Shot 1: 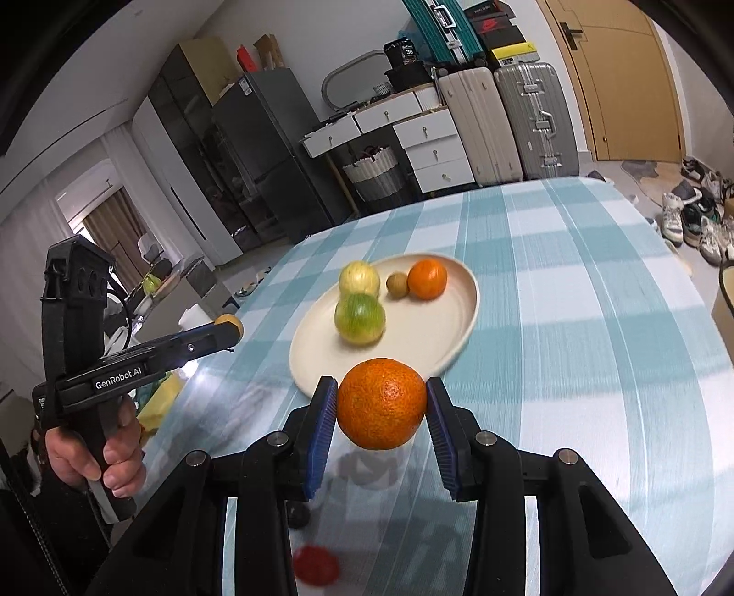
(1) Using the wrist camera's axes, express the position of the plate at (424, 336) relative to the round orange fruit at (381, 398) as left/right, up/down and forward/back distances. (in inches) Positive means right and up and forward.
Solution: +1.7, +0.5, +6.5
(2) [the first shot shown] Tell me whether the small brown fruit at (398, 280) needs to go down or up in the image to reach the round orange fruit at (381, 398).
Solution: down
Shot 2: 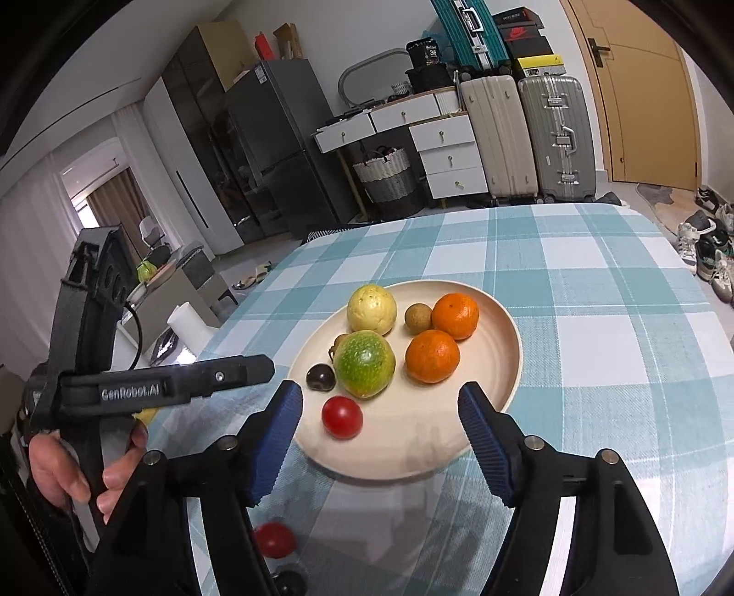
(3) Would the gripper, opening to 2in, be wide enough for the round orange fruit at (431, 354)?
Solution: Yes.
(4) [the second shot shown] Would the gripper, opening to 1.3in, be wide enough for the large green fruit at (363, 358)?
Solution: No.
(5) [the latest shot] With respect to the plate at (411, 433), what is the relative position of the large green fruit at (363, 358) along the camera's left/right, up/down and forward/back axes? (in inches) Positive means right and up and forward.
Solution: -1.4, +2.2, +0.6
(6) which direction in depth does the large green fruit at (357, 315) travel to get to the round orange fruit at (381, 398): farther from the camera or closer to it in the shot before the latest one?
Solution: closer
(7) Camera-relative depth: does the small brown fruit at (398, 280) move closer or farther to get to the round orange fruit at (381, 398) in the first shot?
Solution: closer
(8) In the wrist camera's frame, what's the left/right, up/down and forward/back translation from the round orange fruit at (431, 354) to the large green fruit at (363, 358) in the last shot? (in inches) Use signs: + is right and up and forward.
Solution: -2.0, -0.1, +0.2
